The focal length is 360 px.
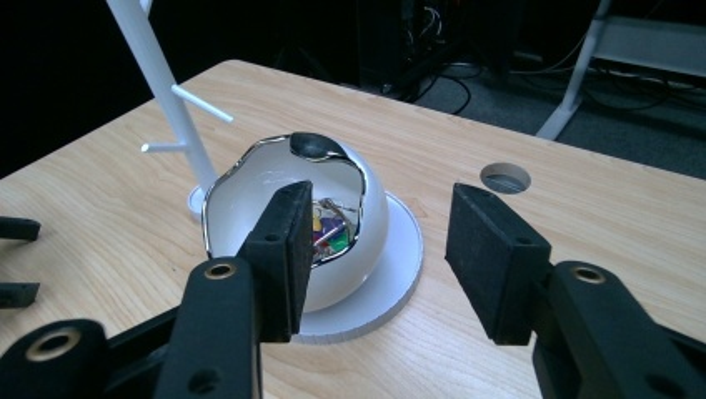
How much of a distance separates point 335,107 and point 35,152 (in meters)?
0.801

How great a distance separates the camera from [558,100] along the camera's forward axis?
1601mm

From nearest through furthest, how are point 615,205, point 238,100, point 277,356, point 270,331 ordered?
point 270,331
point 277,356
point 615,205
point 238,100

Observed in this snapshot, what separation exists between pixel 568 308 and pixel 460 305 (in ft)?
0.765

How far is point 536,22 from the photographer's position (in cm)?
179.1

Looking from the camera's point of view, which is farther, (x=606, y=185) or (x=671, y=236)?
(x=606, y=185)

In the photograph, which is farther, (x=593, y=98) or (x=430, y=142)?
(x=593, y=98)

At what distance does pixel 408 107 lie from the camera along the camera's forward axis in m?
0.491

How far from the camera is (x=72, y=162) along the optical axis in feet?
1.587

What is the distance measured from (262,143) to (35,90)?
2.841 feet

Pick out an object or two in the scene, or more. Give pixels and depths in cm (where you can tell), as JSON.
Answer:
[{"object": "post", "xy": [162, 70], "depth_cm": 28.5}, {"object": "bowl", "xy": [250, 216]}]

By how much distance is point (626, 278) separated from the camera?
0.283m

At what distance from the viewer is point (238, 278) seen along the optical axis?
6.8 cm

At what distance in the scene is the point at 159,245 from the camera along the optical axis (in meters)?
0.359

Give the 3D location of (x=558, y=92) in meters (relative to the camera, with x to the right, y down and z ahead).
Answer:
(0.949, -0.497, 1.644)

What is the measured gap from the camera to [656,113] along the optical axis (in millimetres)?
1480

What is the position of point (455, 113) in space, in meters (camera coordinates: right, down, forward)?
(0.463, -0.387, 1.609)

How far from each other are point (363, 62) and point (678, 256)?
155.4cm
